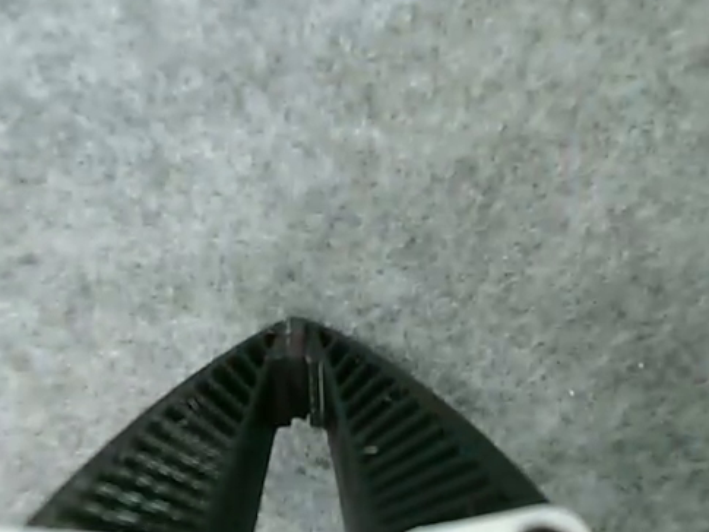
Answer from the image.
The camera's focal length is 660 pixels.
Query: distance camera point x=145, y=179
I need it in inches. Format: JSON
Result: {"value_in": 4.4}
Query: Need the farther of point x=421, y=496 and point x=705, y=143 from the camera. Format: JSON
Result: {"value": "point x=705, y=143"}
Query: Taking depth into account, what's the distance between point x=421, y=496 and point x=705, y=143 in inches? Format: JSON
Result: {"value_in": 3.1}
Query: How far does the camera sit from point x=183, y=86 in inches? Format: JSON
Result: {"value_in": 4.3}
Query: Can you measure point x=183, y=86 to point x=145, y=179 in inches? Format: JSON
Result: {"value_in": 0.7}
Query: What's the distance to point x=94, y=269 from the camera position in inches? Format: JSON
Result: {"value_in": 4.5}
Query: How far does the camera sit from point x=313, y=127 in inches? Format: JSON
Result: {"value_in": 4.4}
